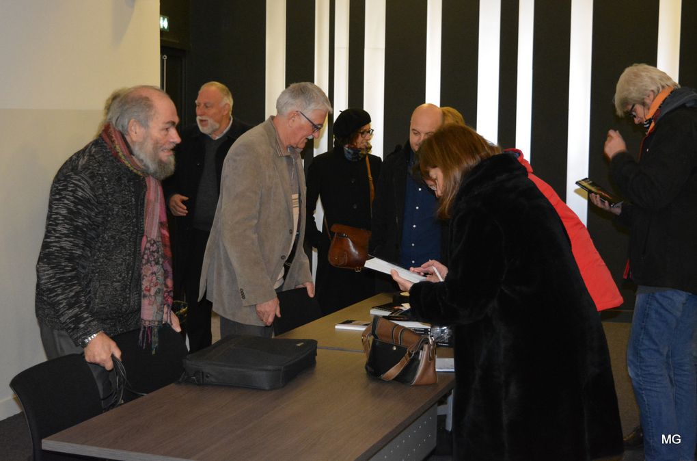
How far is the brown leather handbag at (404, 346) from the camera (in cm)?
256.1
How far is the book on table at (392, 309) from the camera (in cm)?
375.6
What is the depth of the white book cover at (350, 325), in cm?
346.1
